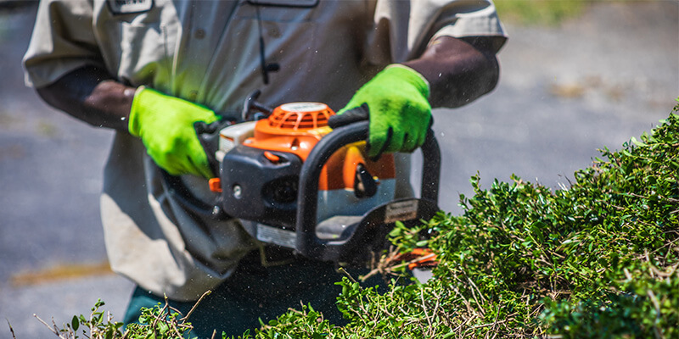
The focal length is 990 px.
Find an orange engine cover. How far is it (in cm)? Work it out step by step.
Pixel: (306, 135)
Opposite edges: (262, 119), (395, 177)
Size in pixels = √((395 − 262)² + (177 − 119)²) = 145 px
Physical size ≈ 18.6 cm
Depth = focal length × physical size ÷ size in pixels = 990 × 18.6 ÷ 145 = 127.0 cm
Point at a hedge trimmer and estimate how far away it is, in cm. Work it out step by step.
Pixel: (310, 182)
Opposite edges: (167, 175), (437, 210)
Size in pixels = √((437 − 167)² + (210 − 175)²) = 272 px
Physical size ≈ 34.4 cm
Depth = focal length × physical size ÷ size in pixels = 990 × 34.4 ÷ 272 = 125.2 cm
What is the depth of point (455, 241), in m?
1.126
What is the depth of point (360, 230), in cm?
120.4
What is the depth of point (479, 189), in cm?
112.0
